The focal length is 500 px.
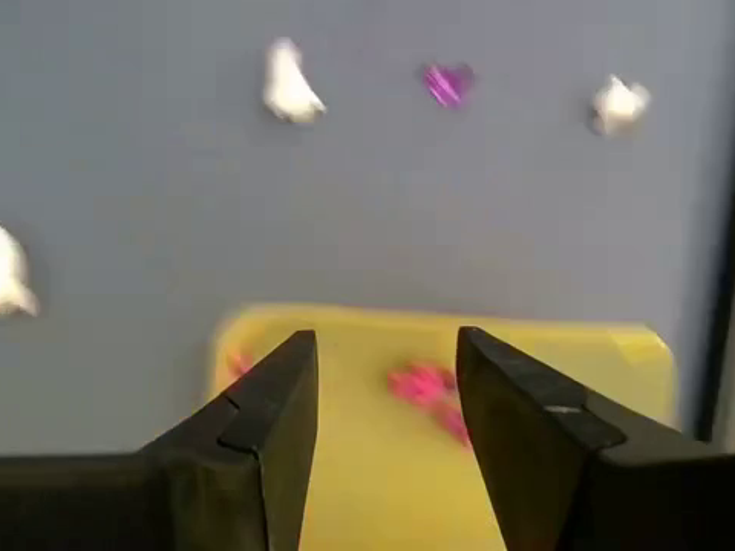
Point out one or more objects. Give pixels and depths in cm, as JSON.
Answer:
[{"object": "yellow tray", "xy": [614, 368], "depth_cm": 24.4}]

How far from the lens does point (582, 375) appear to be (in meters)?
0.247

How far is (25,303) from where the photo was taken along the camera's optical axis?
0.545ft

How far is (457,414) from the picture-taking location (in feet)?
0.795

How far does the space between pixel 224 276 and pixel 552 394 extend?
0.150 meters

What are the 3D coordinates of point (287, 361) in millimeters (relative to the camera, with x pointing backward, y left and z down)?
(-86, 14, 15)

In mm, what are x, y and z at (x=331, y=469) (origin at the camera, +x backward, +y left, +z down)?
(-220, 16, 86)

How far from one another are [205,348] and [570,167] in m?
0.211

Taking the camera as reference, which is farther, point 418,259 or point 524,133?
point 524,133

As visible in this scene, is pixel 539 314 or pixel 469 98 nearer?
pixel 469 98

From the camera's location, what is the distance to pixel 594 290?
28.6 cm

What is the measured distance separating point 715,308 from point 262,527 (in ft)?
1.162

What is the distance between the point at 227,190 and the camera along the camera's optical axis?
7.80 inches

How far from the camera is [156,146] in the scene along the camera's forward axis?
186 millimetres

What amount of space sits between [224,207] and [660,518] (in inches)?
7.02

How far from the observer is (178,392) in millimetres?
192

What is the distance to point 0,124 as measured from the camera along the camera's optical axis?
0.164 metres

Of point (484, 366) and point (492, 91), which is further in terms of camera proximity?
point (492, 91)
